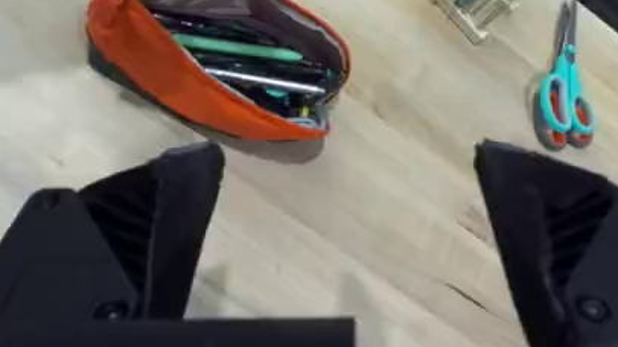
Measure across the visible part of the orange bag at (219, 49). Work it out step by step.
Real size ≈ 21.7 cm
Edge pixels: (92, 1), (337, 94)
Apparent size = √((337 − 92)² + (94 − 1)²) = 262 px
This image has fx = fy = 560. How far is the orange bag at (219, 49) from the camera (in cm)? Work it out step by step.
Depth = focal length × real size / apparent size = 560 × 21.7 / 262 = 46.4 cm
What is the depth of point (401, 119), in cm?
58.2
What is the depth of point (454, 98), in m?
0.613
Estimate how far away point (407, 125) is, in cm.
58.2
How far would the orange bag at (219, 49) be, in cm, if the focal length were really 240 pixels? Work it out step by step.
Depth = focal length × real size / apparent size = 240 × 21.7 / 262 = 19.9 cm
